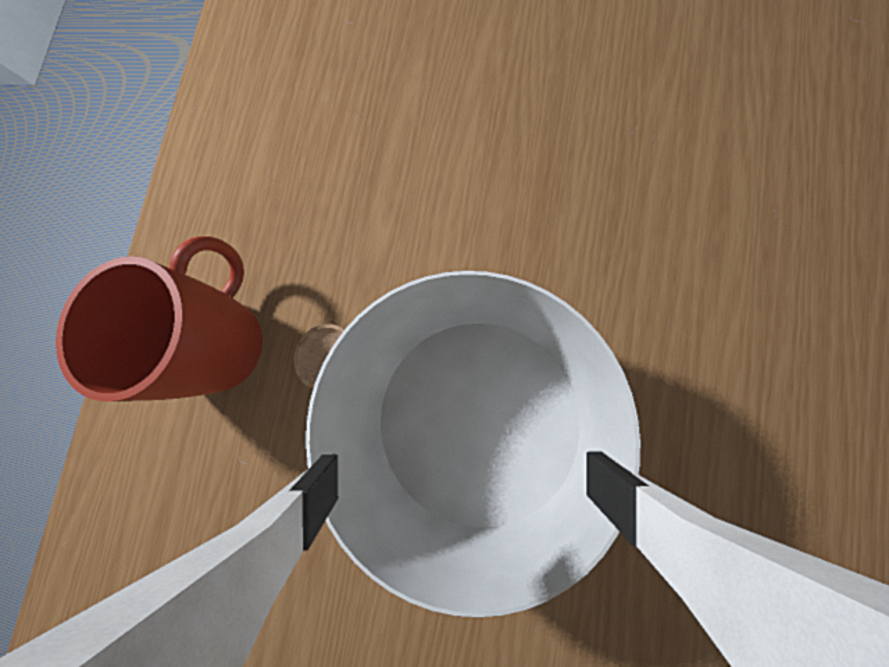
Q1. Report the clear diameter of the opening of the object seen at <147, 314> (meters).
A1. 0.08 m

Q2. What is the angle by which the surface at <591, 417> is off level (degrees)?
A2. 81°

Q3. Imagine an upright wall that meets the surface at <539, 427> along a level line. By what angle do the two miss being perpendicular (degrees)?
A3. 0°

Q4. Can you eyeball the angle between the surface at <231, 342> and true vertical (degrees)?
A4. 4°

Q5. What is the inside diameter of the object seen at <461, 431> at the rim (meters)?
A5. 0.16 m

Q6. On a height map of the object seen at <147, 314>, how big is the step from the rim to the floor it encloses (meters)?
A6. 0.08 m

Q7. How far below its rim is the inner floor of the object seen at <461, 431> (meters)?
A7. 0.08 m

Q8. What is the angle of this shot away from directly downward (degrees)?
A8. 13°

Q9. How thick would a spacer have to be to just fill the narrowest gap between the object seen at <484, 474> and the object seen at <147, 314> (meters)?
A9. 0.09 m

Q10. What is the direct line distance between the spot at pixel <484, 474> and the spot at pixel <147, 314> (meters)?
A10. 0.28 m

